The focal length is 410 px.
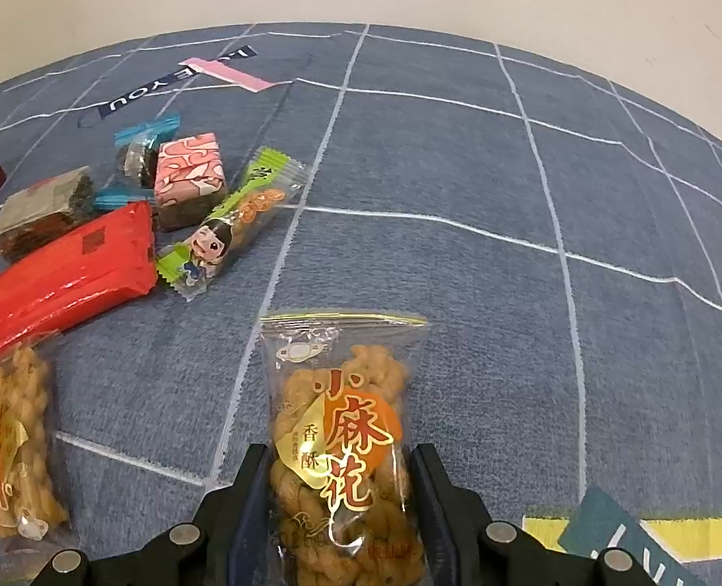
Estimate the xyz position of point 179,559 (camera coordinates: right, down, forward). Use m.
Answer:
(-0.034, 0.049, 0.059)

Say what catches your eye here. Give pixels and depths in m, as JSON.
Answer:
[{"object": "twist snack bag", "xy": [342, 460], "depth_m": 0.100}, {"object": "blue cloth", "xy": [474, 202], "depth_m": 0.195}]

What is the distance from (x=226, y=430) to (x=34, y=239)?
0.147 metres

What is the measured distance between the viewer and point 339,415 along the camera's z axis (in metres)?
0.108

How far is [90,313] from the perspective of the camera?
0.471 ft

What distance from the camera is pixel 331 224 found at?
18.1 centimetres

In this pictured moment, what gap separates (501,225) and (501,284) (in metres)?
0.036

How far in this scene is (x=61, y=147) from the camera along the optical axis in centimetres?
23.5

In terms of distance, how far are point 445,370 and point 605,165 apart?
0.660 ft

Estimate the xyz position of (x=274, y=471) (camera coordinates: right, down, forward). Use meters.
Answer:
(-0.023, 0.048, 0.100)

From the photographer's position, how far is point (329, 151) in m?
0.214

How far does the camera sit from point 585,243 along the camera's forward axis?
0.185 metres

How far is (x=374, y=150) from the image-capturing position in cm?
21.5

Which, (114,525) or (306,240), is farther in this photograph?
(306,240)

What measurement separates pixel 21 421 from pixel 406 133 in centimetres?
23.7

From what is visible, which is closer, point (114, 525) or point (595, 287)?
point (114, 525)

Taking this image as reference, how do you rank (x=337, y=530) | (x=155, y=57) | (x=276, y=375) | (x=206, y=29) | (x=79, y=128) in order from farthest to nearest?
(x=206, y=29) > (x=155, y=57) > (x=79, y=128) > (x=276, y=375) > (x=337, y=530)

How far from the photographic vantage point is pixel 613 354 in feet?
0.487
